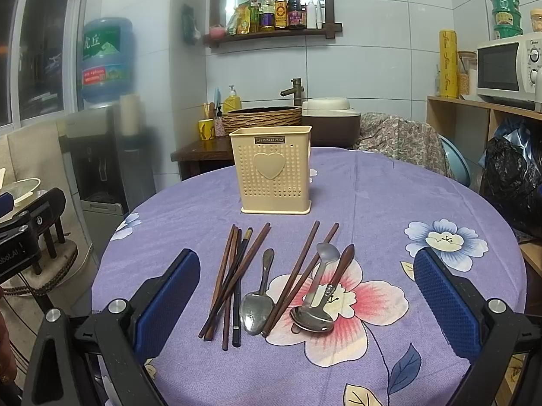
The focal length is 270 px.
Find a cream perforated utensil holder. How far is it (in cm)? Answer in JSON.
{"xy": [271, 170], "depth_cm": 46.9}
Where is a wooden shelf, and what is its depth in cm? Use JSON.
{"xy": [522, 112], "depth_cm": 59.4}
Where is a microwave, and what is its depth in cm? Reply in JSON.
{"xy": [512, 67], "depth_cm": 69.8}
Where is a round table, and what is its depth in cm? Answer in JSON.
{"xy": [391, 207], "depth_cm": 49.8}
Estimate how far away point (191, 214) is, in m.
0.491
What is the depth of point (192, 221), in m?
0.463
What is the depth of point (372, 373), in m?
0.182
